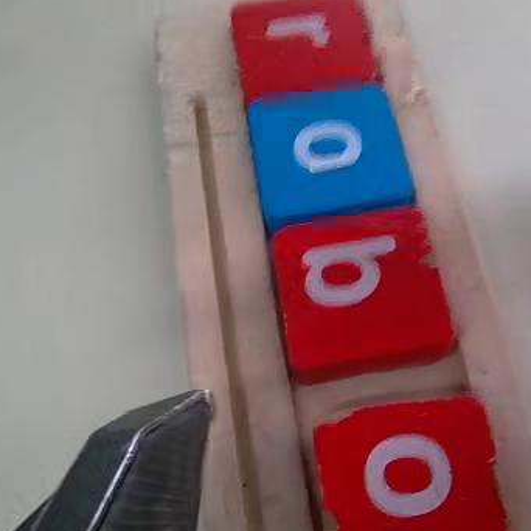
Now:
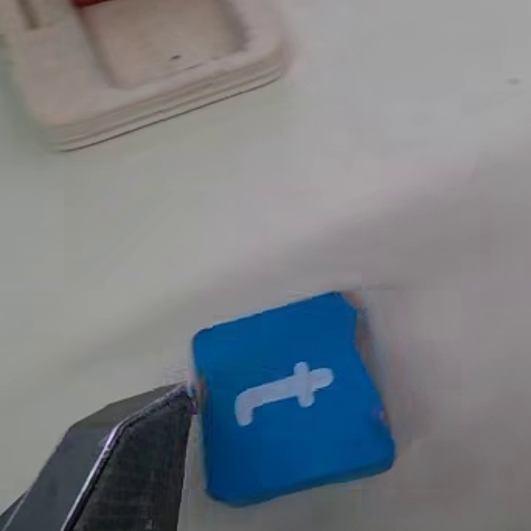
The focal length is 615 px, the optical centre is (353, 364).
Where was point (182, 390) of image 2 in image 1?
on the gripper
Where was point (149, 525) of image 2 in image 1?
on the gripper
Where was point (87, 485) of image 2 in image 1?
on the gripper
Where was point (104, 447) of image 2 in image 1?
on the gripper
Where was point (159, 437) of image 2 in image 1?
on the gripper
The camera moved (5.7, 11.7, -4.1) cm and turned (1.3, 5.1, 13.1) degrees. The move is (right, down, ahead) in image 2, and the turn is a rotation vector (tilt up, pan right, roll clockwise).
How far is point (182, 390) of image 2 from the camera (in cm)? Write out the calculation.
In image 1: it moves with the camera, so can't triangulate
Depth by eye ~ 10.1 cm
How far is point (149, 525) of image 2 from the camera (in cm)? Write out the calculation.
In image 1: it moves with the camera, so can't triangulate
Depth by eye ~ 7.8 cm
